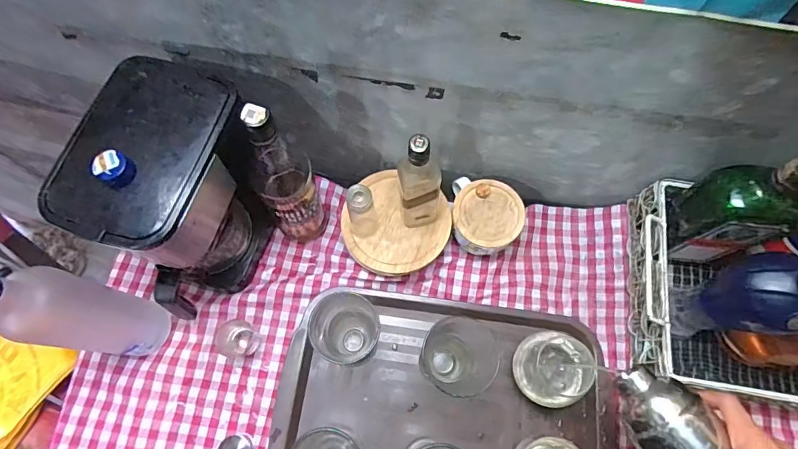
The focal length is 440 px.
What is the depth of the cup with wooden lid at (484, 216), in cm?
63.0
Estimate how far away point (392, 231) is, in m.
0.606
